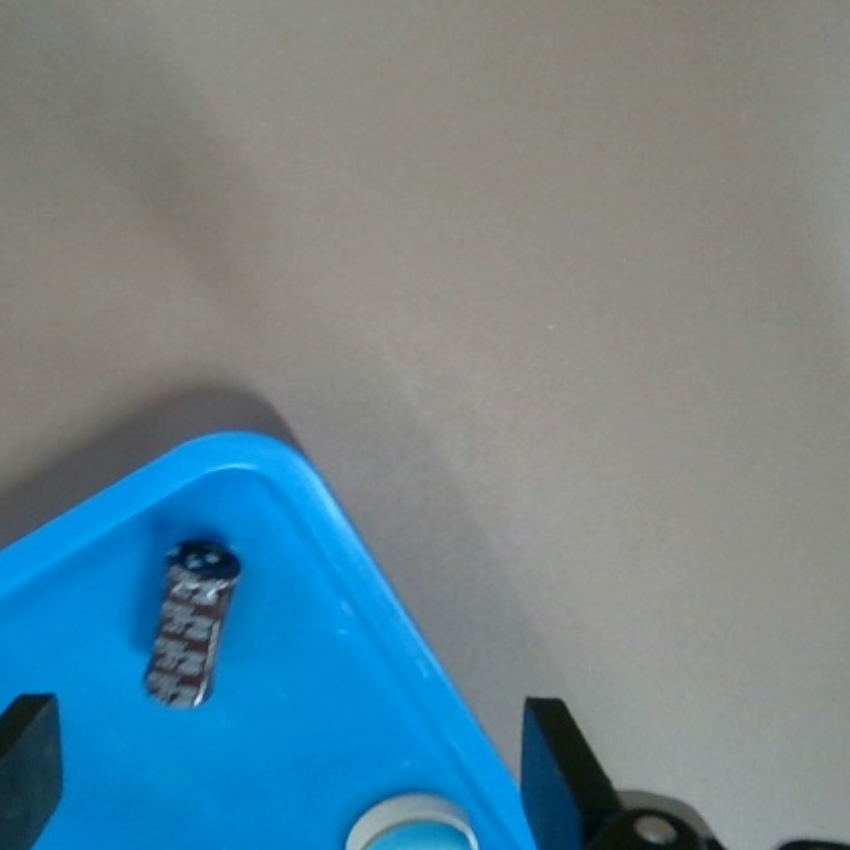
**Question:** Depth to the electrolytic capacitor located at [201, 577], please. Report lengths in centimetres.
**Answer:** Around 29.4 cm.

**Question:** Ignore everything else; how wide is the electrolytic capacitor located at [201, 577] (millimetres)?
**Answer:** Around 24 mm across.

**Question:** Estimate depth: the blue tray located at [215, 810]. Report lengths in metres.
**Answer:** The depth is 0.367 m.

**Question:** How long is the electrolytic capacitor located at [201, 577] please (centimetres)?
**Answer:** About 6.5 cm, I think.

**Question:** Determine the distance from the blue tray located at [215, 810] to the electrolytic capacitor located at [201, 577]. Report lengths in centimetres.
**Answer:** Close to 14.3 cm.

